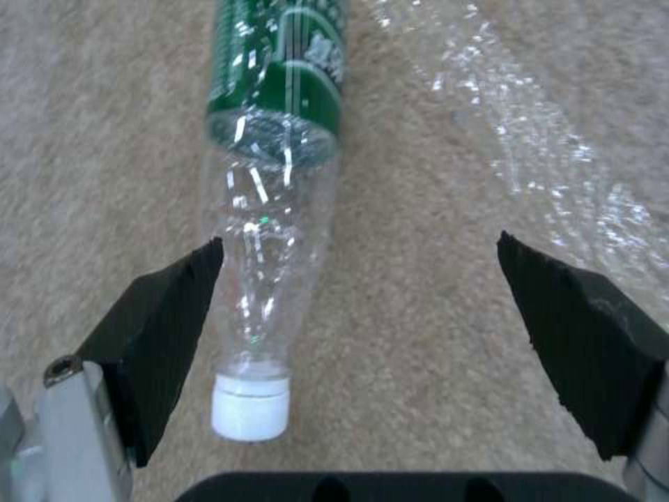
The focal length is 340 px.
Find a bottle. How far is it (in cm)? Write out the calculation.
Location: (272, 210)
Opposite edges: (201, 215), (331, 223)
Apparent size = √((331 − 201)² + (223 − 215)²) = 130 px
Actual size ≈ 5.5 cm
Distance = focal length × actual size ÷ apparent size = 340 × 5.5 ÷ 130 = 14.4 cm
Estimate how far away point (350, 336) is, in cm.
17.3
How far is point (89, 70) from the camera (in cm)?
20.7
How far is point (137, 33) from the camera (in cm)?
20.7
